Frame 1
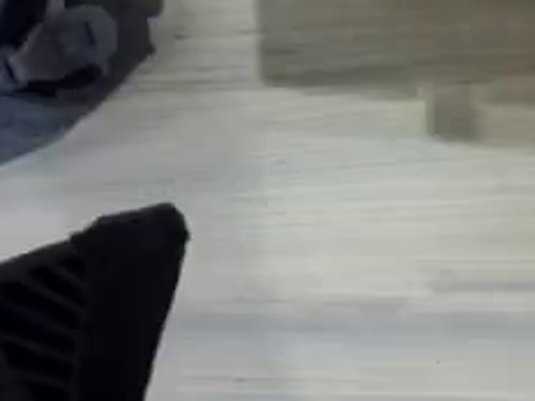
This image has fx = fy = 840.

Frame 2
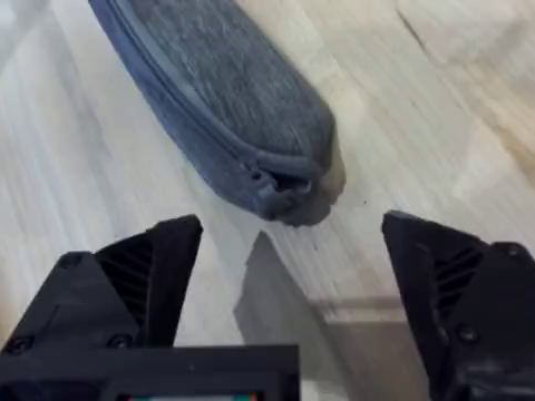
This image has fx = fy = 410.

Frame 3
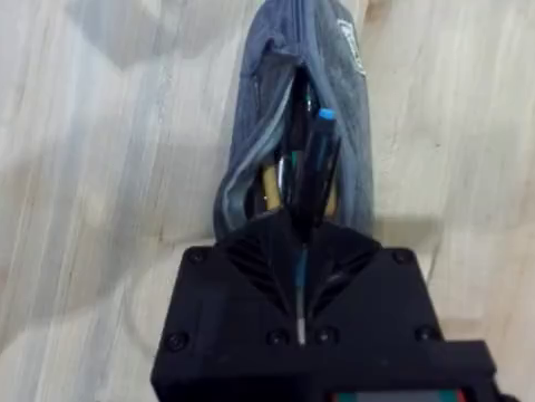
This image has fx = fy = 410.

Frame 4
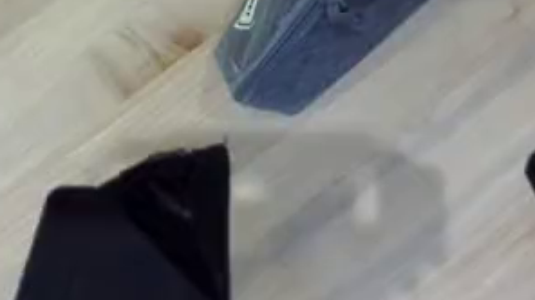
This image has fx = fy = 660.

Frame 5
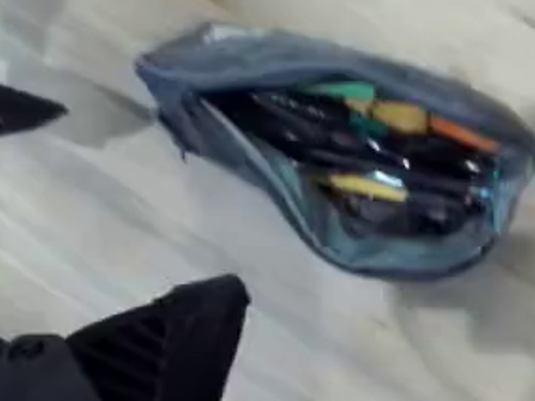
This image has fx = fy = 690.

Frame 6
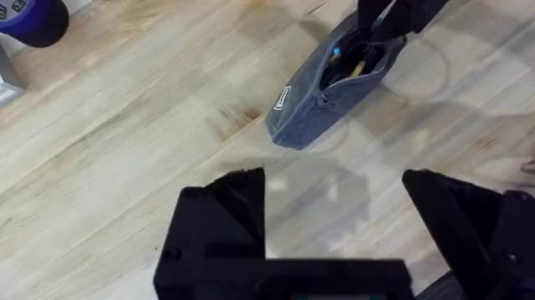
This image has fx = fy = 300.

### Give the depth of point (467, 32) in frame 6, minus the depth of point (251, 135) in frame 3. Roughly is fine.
25 centimeters

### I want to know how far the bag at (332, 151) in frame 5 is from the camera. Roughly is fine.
41 centimeters

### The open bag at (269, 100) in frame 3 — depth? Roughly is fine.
24 centimeters

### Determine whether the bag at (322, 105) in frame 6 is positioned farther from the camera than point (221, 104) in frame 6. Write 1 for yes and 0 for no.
0

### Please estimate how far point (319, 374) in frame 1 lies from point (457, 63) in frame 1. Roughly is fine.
16 centimeters

